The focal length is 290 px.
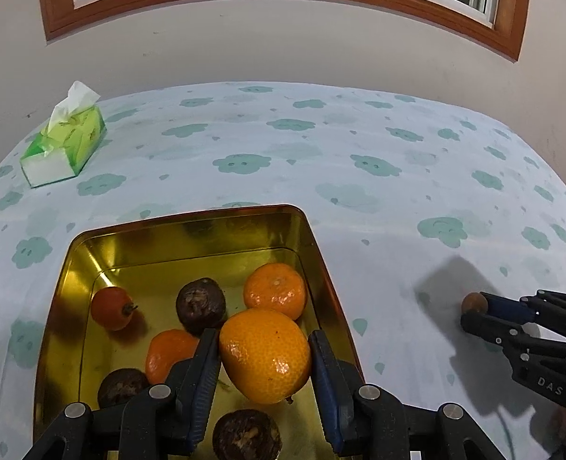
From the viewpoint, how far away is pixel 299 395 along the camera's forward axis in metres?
0.157

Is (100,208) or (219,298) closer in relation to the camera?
(219,298)

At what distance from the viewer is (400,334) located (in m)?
0.190

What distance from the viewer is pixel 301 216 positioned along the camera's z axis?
0.655 ft

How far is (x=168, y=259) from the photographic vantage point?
0.712 feet

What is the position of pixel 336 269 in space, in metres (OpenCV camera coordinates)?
(0.043, 0.031, 0.229)

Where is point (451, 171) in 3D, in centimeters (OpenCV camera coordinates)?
(24.5, -9.1, 36.6)

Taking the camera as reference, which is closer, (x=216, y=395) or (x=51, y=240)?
(x=216, y=395)

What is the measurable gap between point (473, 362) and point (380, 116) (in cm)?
42.8

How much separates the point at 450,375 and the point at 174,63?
0.883 meters

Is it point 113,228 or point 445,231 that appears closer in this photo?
point 113,228

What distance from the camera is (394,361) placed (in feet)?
0.575

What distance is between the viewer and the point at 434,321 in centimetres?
19.8

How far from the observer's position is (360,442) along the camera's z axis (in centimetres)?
5.9

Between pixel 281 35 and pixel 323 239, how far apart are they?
2.203 feet

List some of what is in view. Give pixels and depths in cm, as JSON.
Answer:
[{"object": "large round orange fruit", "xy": [264, 354], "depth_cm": 9.5}]

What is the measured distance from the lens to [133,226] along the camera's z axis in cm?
18.6

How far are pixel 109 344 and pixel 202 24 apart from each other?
0.786 m
